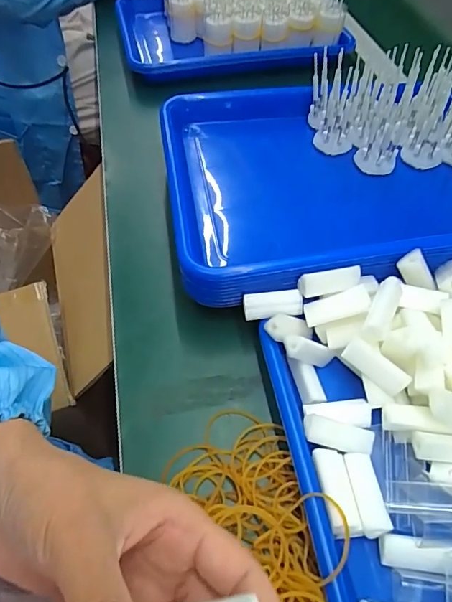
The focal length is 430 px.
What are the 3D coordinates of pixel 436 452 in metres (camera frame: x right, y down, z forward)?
(0.134, 0.095, 0.279)

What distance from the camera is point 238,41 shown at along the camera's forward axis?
0.601 metres

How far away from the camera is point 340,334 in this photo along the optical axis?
330 millimetres

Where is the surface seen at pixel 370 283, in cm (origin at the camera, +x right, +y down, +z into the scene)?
(11.4, -1.4, 34.1)

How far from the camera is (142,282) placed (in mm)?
388

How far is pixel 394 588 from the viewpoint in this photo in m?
0.260

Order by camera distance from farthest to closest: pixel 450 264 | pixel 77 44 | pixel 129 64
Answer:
pixel 77 44
pixel 129 64
pixel 450 264

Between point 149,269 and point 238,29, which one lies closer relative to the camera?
point 149,269

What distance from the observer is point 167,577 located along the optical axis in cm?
19.5

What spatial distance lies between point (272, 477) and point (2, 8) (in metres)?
0.836

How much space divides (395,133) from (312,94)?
101 mm

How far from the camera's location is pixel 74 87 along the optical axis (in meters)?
0.915

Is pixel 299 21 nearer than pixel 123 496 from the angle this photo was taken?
No

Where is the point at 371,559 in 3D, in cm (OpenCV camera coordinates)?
(8.8, 15.6, 27.0)

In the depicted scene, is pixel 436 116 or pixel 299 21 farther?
pixel 299 21

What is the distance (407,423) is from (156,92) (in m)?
0.541

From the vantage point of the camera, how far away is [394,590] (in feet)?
0.852

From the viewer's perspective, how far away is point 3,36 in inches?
35.15

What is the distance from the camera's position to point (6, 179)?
63.7cm

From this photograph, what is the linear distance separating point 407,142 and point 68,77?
76.6 cm

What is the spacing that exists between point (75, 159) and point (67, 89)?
181mm

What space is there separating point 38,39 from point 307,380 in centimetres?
96.4

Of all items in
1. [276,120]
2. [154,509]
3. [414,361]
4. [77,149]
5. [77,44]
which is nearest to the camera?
[154,509]
